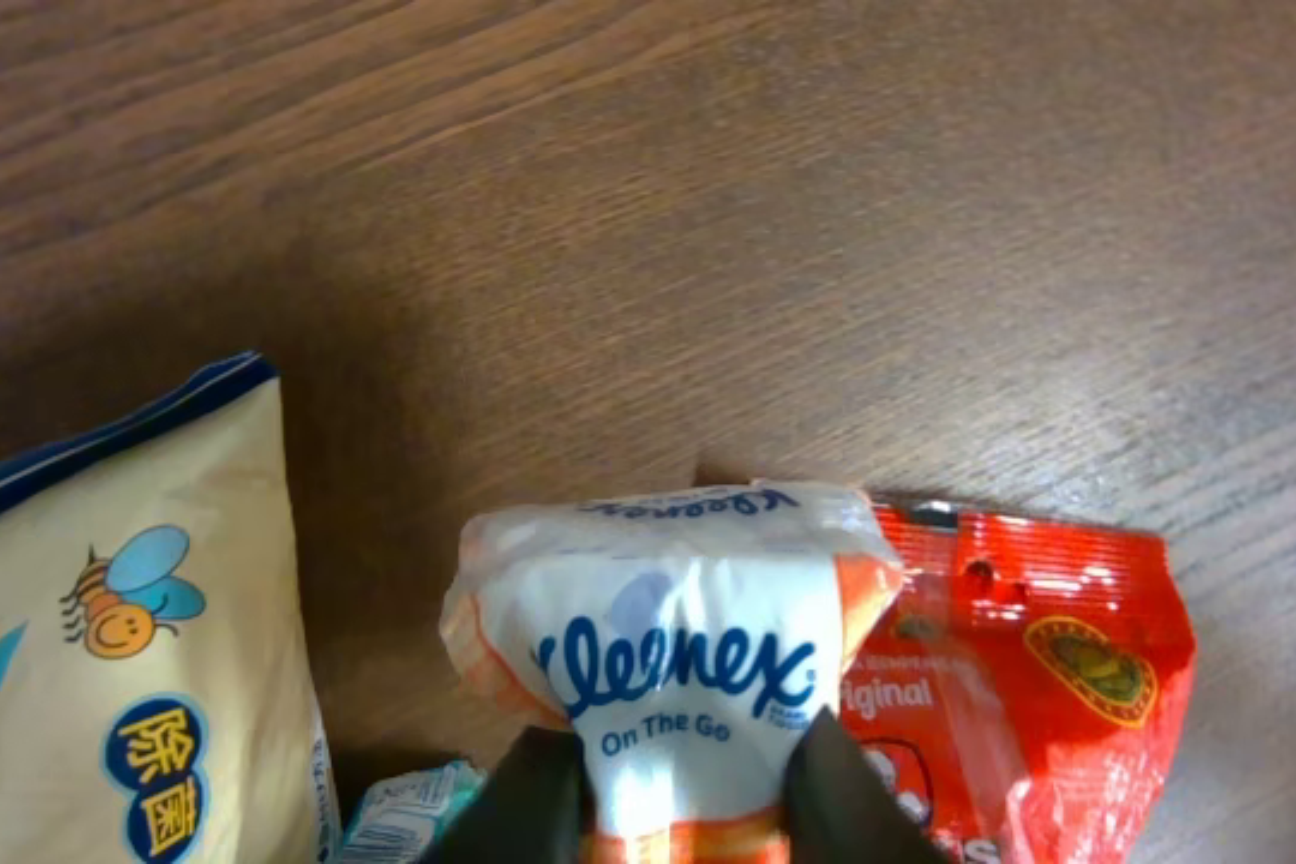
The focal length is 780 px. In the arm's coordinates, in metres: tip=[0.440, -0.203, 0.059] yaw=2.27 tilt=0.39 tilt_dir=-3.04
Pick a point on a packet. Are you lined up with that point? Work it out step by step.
Packet: at (658, 615)
Going straight down, the gripper lands at: (683, 709)
Gap right in the picture ≈ -0.007 m
Gap up in the picture ≈ 0.019 m
Picture right, in the arm's axes = (cos(yaw), sin(yaw)) = (cos(2.27), sin(2.27)) = (-0.644, 0.765)
Picture up, in the arm's axes = (-sin(yaw), cos(yaw)) = (-0.765, -0.644)
Move = gap right * picture right + gap up * picture up = -0.007 * (-0.644, 0.765) + 0.019 * (-0.765, -0.644) = (-0.010, -0.018) m
Goal = tip + move = (0.440, -0.203) + (-0.010, -0.018) = (0.430, -0.221) m
Length of the move = sqrt((-0.010)^2 + (-0.018)^2) = 0.021 m
Lined up (within 0.02 m)? 0.021 >= 0.02, so no
